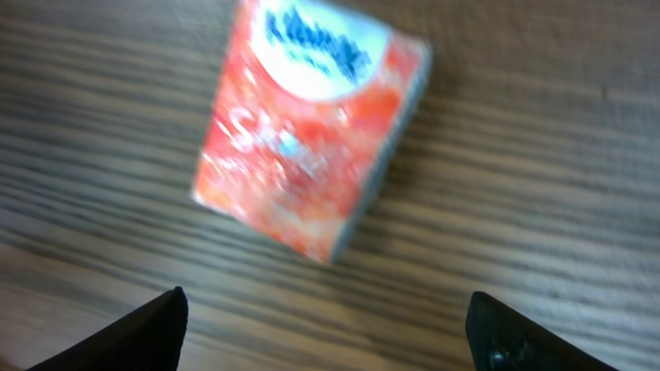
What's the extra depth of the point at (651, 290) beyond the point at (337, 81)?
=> 1.1 in
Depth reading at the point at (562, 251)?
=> 4.7 in
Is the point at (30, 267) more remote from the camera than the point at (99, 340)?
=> yes
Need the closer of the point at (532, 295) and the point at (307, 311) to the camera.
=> the point at (532, 295)
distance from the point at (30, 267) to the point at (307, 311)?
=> 6.2 in
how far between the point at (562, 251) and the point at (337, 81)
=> 4.0 in
